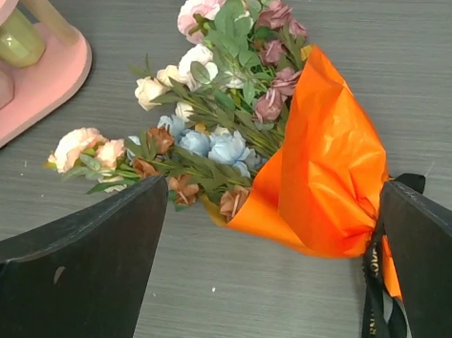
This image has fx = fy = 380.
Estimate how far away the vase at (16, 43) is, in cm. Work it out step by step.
Real size ≈ 6.9 cm
Opposite edges: (1, 59), (34, 27)
Size in the image = √((34 − 1)² + (59 − 27)²) = 46 px
Depth = focal length × real size / size in the image = 380 × 6.9 / 46 = 57.0 cm
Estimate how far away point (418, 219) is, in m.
0.110
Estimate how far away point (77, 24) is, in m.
0.683
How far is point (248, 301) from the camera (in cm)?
48.3
